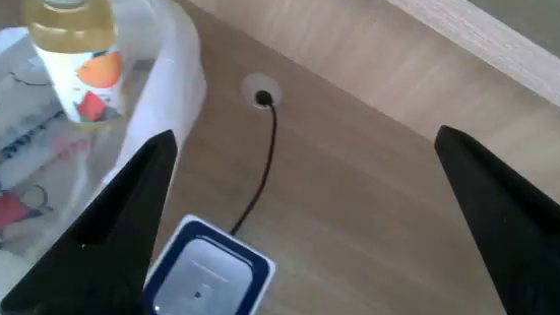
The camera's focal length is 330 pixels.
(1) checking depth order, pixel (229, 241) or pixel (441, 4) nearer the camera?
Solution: Pixel (441, 4).
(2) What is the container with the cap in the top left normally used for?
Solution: It is normally used for holding a liquid, such as a drink.
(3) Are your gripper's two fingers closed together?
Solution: No, the two fingers are wide apart.
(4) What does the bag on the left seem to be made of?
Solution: It seems to be made of thin, translucent plastic.
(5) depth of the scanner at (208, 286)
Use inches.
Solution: Approximately 11.8 in.
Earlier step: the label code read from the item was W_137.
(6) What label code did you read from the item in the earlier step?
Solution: The label code read earlier was W_137.
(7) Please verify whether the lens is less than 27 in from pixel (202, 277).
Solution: Yes.
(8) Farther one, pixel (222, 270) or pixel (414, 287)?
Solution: Pixel (414, 287).
